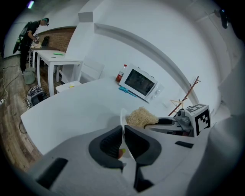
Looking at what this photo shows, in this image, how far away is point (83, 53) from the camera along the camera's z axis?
33.21 inches

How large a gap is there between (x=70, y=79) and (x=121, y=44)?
121.0 centimetres

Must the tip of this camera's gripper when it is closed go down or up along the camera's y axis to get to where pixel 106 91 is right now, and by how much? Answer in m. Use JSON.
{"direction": "up", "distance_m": 0.093}

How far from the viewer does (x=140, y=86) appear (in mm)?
558

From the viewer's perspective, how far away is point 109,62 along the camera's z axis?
909mm

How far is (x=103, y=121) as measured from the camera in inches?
7.35

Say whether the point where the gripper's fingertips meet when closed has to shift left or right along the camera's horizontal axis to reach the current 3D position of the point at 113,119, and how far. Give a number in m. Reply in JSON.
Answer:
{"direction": "left", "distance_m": 0.045}

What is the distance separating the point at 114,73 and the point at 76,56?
79.8 cm

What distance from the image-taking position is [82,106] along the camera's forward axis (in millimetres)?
185

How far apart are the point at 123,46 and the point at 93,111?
1.088 m

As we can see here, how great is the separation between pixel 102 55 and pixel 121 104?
1.017 m

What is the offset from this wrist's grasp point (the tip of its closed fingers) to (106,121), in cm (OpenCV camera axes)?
(-6.3, 3.0, 8.4)

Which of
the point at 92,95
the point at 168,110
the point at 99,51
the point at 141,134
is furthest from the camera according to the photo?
the point at 168,110

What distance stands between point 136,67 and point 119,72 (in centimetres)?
23.4

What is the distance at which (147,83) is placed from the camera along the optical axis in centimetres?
53.6

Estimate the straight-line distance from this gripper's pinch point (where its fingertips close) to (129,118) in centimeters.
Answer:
5.3

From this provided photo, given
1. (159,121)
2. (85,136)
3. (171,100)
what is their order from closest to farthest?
(85,136), (159,121), (171,100)

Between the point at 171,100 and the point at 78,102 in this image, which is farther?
the point at 171,100

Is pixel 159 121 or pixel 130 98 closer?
pixel 159 121

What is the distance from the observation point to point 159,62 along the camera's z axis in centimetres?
81.7

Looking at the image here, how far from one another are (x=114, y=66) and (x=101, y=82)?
637 mm

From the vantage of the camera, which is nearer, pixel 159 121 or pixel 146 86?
pixel 159 121

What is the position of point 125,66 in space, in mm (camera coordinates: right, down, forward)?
(33, -371, 633)

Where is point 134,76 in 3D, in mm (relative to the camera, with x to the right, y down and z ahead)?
(114, -209, 527)

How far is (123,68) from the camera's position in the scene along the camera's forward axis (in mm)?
643

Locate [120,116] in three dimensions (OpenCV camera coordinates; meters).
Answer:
(-0.011, 0.082, 0.250)

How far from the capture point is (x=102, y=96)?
0.302 metres
